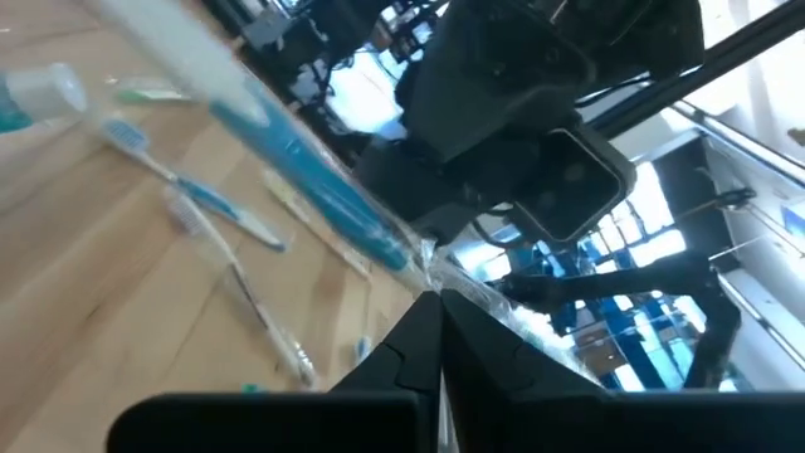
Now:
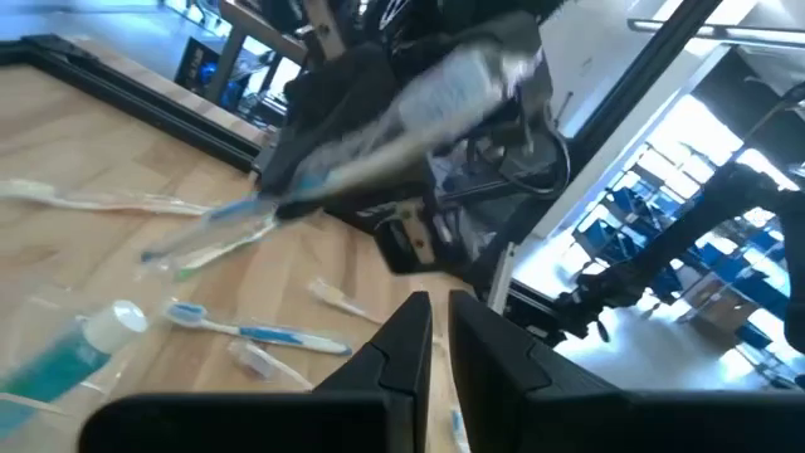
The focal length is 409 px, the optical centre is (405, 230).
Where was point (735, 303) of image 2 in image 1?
[610, 353]
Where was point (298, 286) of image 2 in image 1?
[252, 167]
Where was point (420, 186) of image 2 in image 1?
moved
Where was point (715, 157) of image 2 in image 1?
[648, 226]
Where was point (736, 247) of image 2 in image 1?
[631, 307]
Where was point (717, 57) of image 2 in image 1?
[685, 139]
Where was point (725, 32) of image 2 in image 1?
[702, 118]
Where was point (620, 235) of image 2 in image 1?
[545, 262]
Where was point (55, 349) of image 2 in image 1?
out of view
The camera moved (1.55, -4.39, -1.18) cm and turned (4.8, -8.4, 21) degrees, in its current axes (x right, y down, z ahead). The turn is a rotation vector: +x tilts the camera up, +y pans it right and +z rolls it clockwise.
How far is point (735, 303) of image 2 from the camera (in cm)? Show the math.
Same point in image 1: (610, 353)
Lens distortion: small
Without the rotation = (610, 353) rotated by (-4.8, 8.4, -21) degrees = (739, 300)
Shift in x = 739 − 735 = 4 px, too small to triangulate
Depth by eye ≈ 448.1 cm
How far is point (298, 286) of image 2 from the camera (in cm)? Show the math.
Same point in image 1: (252, 167)
Lens distortion: small
Without the rotation = (252, 167) rotated by (-4.8, 8.4, -21) degrees = (311, 248)
Shift in y = 248 − 286 = -38 px
Pixels from centre = 248 − 230 = 18 px
Depth = (focal length × move down − pixels from centre × move ahead) / shift = (409 × (-4.39) − 18 × (-1.18)) / (-38) = (-1795.51 − (-21.24)) / (-38) = -1774.27 / (-38) = 46.7 cm
